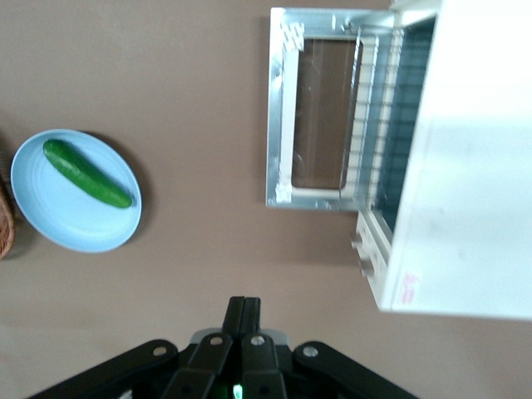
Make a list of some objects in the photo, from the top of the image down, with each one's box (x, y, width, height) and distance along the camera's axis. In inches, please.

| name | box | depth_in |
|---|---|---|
| white toaster oven | [266, 0, 266, 318] | 16.9 |
| light blue plate | [11, 129, 130, 124] | 23.0 |
| green cucumber | [42, 139, 90, 70] | 20.1 |
| brown wicker basket | [0, 175, 15, 84] | 22.4 |

